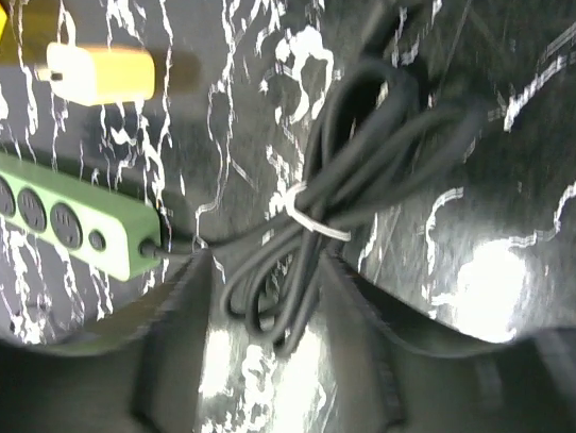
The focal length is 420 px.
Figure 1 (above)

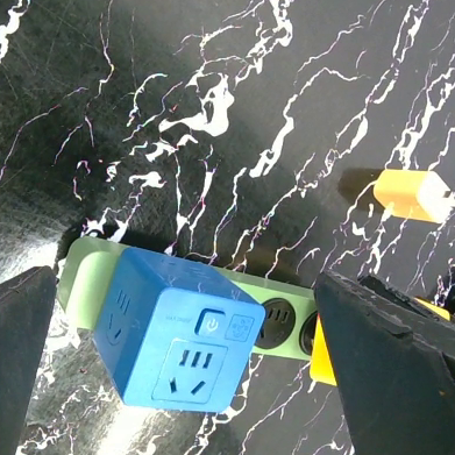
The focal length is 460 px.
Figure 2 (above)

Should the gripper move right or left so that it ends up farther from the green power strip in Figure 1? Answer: right
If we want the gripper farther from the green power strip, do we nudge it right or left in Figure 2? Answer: right
